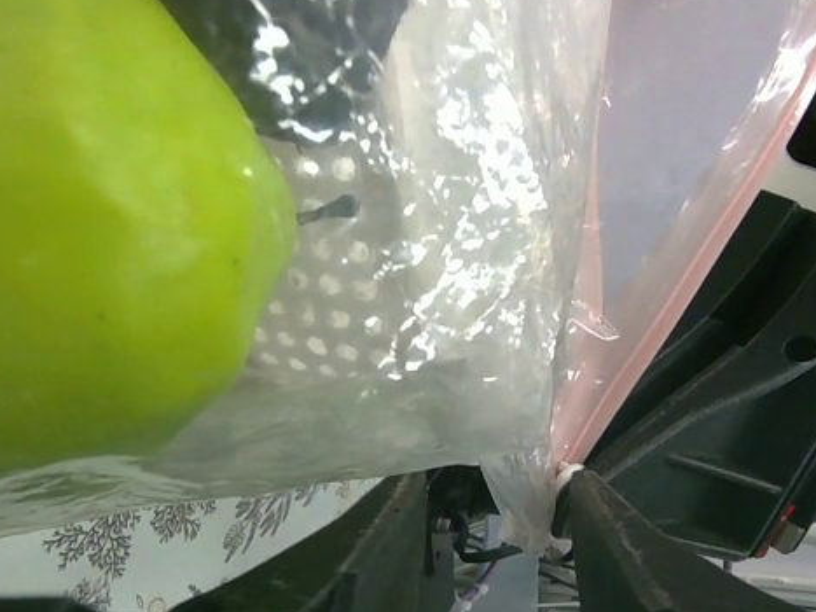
What lateral correction lines the TCP up with the green fruit? left 38 mm
